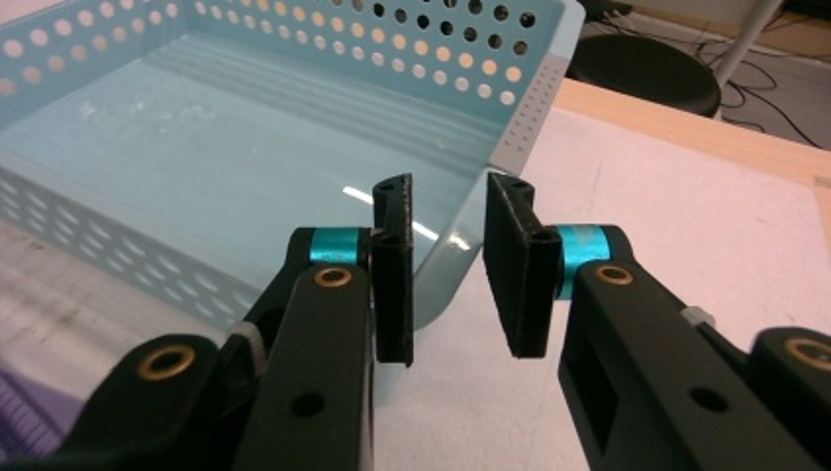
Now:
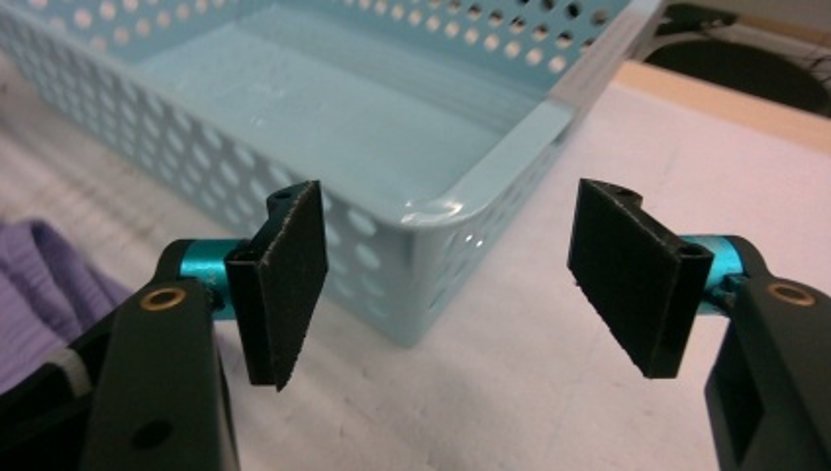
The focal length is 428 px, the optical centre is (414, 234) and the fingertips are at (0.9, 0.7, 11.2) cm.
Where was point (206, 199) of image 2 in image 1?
[141, 278]
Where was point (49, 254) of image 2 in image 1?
out of view
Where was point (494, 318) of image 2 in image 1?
[455, 363]
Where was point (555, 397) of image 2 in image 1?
[520, 436]
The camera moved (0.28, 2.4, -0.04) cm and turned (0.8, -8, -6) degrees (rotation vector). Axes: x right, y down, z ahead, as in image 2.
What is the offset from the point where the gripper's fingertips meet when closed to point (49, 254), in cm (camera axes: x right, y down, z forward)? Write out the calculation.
Match in image 1: out of view, so can't triangulate
Depth by eye ~ 17.0 cm
Right of the camera ~ -14.7 cm
Down from the camera ~ 0.8 cm
From the fingertips = (right, down, depth) - fingertips = (-14.7, 0.8, 17.0) - (0.9, 0.7, 11.2) = (-15.6, 0.1, 5.8) cm
Is that point where the fingertips would close? no
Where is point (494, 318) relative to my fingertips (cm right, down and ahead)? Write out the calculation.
Match in image 1: (455, 363)
Lens distortion: small
Corrected for the turn = (455, 363) rotated by (-0.8, 8, 6) degrees = (502, 379)
Disparity in y = 379 - 318 = 61 px
Pixels from centre = 379 - 234 = 145 px
Depth = (focal length * move down - pixels from centre * move ahead) / disparity = (428 * 2.4 - 145 * (-0.04)) / 61 = (1027.2 - (-5.8)) / 61 = 1033 / 61 = 16.9 cm
Right of the camera = (x - centre x) * depth / focal length = (494 - 414) * 16.9 / 428 = 3.2 cm
Down from the camera = (y - centre y) * depth / focal length = (318 - 234) * 16.9 / 428 = 3.3 cm
From the fingertips = (right, down, depth) - fingertips = (3.2, 3.3, 16.9) - (0.9, 0.7, 11.2) = (2.3, 2.6, 5.7) cm
Is that point where the fingertips would close? no
